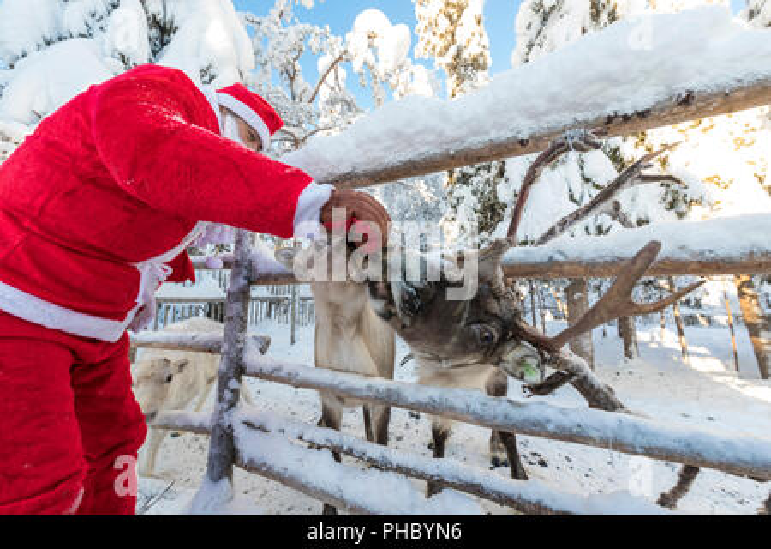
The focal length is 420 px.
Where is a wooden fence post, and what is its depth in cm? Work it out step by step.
Pixel: (230, 364)
Opposite edges: (216, 482), (244, 230)
Apparent size = √((244 − 216)² + (482 − 230)²) = 254 px
True size ≈ 100.0 cm
Distance = focal length × true size / apparent size = 420 × 100.0 / 254 = 165.4 cm
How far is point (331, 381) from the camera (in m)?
1.420
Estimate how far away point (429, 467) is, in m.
1.215
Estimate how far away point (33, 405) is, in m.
0.907
